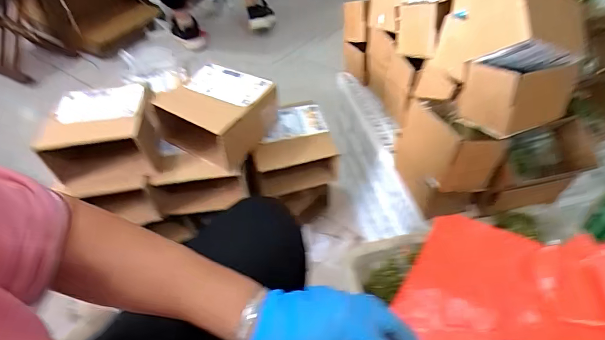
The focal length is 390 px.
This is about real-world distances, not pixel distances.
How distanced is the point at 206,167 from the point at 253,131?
0.377ft

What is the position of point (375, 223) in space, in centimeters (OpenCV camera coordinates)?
(16.9, 12.2, 88.7)

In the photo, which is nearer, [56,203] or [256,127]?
[56,203]

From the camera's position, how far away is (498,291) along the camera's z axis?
452 mm

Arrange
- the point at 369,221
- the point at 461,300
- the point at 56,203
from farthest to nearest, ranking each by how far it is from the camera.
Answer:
the point at 369,221, the point at 461,300, the point at 56,203

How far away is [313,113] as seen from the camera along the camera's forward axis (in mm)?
746

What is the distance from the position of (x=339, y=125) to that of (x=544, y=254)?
549 millimetres

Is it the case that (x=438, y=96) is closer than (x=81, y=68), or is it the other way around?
(x=438, y=96)

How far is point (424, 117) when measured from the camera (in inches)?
22.14

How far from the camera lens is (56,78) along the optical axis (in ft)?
5.340

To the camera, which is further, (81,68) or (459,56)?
(81,68)

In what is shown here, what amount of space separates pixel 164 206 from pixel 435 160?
1.485 ft

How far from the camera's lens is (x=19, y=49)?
5.400 feet

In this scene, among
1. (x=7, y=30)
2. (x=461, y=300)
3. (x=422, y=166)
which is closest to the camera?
(x=461, y=300)

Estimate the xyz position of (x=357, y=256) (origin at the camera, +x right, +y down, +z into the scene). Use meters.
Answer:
(0.081, 0.126, 0.565)

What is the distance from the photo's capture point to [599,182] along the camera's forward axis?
0.701 metres

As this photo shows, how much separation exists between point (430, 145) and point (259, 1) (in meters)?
1.267

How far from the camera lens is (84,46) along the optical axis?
1.642 m

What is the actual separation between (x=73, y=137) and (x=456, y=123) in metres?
0.560

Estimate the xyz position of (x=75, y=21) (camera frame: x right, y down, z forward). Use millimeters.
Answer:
(-937, -614, 1594)

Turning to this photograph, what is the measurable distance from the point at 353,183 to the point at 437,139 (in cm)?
44.8

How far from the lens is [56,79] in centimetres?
162.9

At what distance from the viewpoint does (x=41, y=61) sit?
1667 millimetres
